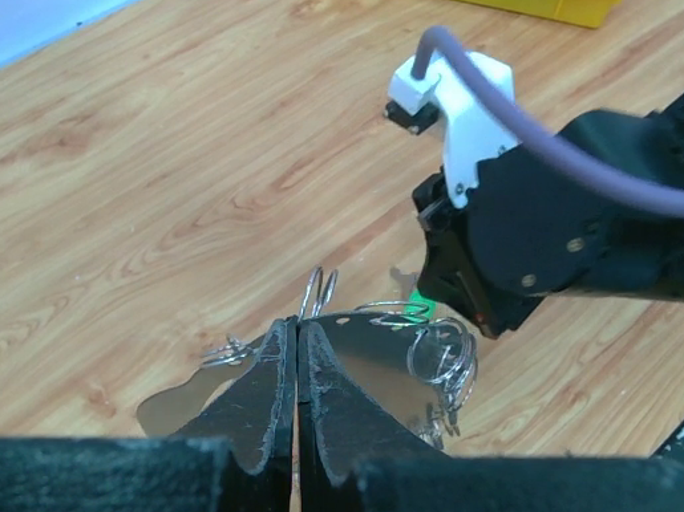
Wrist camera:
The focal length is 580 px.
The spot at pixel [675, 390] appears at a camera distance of 434 millimetres.
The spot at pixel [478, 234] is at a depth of 233 millimetres.
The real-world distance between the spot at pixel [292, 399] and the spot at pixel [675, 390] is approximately 428 millimetres.
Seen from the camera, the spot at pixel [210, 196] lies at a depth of 524 millimetres.
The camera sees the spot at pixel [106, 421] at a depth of 412 millimetres.
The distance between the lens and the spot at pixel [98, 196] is 523 millimetres.
